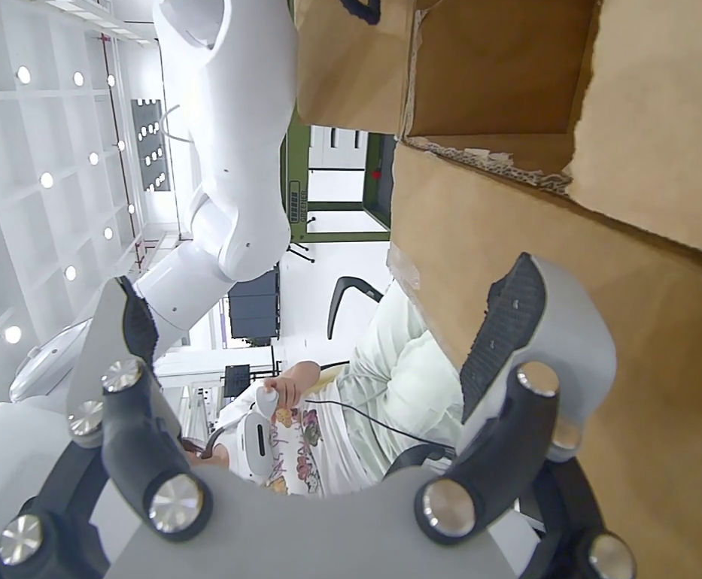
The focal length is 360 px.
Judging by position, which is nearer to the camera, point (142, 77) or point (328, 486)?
point (328, 486)

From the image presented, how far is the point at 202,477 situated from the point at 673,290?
0.129 metres

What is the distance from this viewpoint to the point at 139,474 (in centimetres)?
6.2

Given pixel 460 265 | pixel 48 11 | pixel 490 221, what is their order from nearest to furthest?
pixel 490 221 → pixel 460 265 → pixel 48 11

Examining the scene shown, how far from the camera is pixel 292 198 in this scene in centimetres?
87.9

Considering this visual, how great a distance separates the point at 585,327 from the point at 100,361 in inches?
4.50

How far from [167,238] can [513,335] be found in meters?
7.631

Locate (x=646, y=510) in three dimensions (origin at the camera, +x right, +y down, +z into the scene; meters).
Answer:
(0.097, 0.073, 0.121)

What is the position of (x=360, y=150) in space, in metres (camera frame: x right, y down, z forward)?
(0.032, -0.735, 1.851)

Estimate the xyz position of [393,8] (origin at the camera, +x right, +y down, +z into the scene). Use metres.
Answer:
(0.033, -0.222, 0.263)

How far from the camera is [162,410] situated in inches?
3.08

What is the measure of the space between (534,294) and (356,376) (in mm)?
872

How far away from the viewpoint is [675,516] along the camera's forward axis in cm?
11.2

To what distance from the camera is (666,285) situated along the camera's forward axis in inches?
4.15

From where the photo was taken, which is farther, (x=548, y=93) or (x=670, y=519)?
(x=548, y=93)

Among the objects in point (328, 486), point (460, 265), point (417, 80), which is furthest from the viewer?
point (328, 486)

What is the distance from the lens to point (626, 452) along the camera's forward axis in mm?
126

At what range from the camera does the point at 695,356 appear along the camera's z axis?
0.101 metres

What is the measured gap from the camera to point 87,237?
545.9cm

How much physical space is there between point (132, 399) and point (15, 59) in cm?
672.2

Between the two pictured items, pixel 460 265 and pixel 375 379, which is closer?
pixel 460 265

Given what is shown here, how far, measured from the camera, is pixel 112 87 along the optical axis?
5.835 m

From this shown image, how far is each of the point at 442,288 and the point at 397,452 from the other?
641 millimetres
